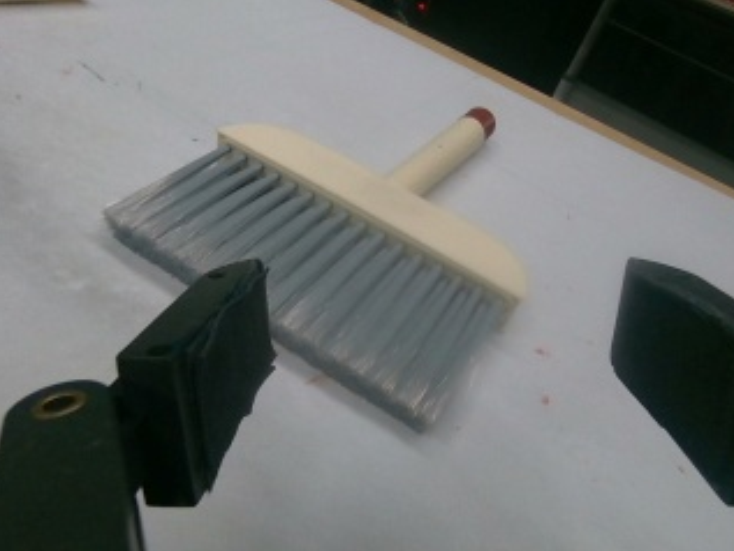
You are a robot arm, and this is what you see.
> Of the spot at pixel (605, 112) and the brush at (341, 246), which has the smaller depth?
The brush at (341, 246).
